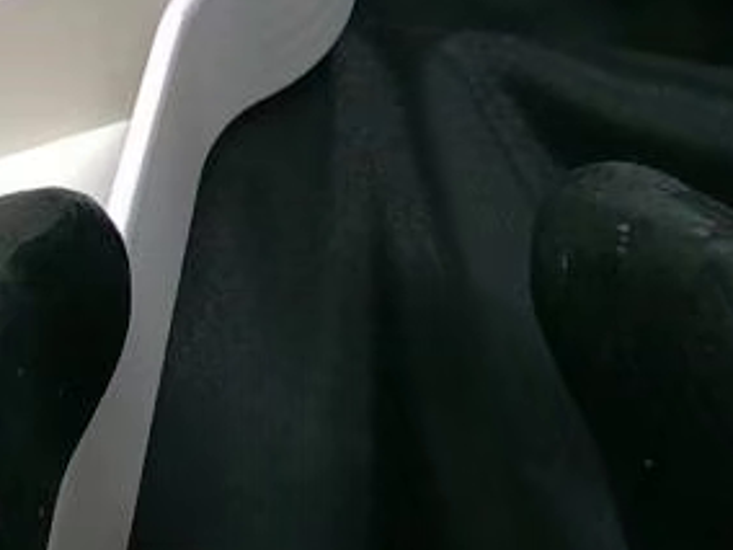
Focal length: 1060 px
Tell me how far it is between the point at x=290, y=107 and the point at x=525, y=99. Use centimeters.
3.4 centimetres.
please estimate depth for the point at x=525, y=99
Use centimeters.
14.3 centimetres.
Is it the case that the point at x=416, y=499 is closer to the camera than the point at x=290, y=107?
Yes.
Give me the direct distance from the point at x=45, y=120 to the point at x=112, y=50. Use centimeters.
1.5 centimetres.
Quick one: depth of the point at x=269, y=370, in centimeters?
12.6 centimetres.
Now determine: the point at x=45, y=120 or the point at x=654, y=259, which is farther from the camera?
The point at x=45, y=120.
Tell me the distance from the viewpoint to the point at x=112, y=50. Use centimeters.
13.8 centimetres.
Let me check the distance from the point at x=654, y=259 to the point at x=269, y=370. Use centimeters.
5.7 centimetres.
